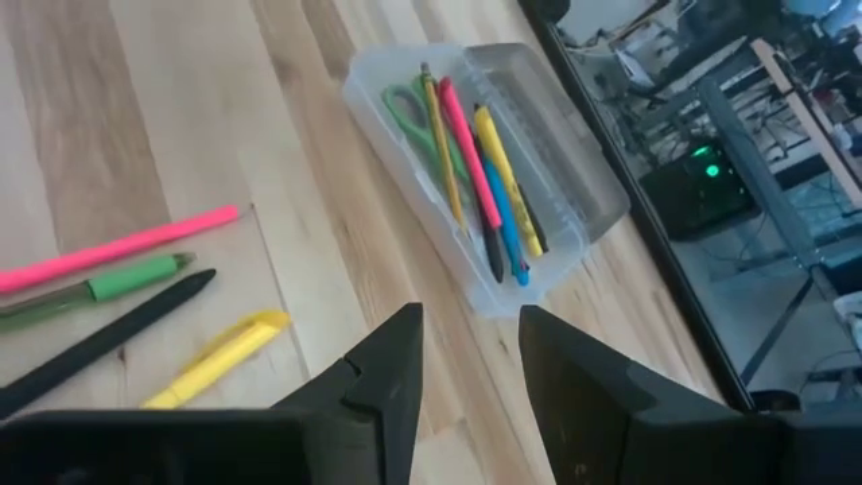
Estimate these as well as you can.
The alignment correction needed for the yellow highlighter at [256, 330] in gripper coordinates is 98 mm left and 59 mm down.
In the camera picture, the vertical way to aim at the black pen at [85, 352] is down.
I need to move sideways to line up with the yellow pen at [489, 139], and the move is 37 mm right.
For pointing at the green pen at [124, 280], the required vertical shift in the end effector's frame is down.
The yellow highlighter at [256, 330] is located 147 mm from the end effector's fingertips.
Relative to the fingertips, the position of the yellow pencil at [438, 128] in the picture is higher.
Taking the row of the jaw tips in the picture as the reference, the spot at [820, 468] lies below it.
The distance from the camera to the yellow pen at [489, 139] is 371 mm.
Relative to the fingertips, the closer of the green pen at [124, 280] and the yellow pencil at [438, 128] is the green pen.
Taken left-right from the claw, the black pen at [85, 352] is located 151 mm left.
